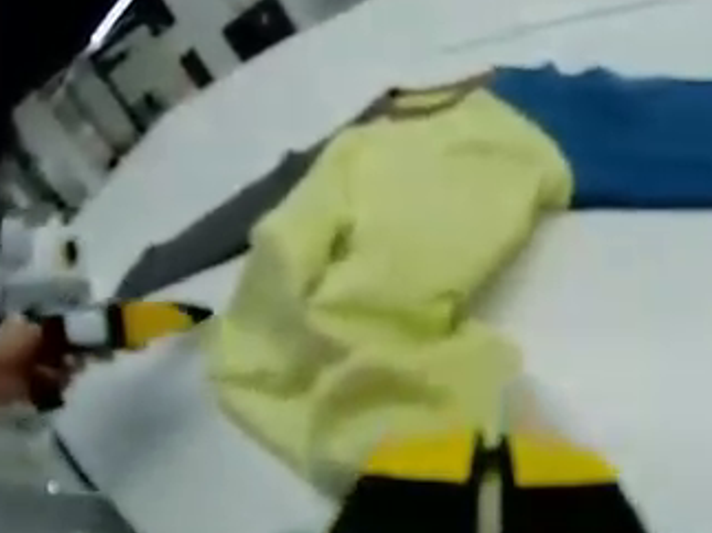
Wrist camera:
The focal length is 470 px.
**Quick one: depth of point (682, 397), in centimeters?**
Point (682, 397) lies at roughly 14.3 cm from the camera.

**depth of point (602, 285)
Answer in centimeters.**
Point (602, 285) lies at roughly 19.9 cm from the camera.

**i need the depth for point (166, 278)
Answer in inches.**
From the viewpoint of this photo, point (166, 278) is 20.3 in away.

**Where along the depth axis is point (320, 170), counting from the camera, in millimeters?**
The camera is separated from point (320, 170) by 426 mm.

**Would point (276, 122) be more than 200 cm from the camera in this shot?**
no

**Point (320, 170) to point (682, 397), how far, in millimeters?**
A string stretched from point (320, 170) to point (682, 397) would measure 354 mm.

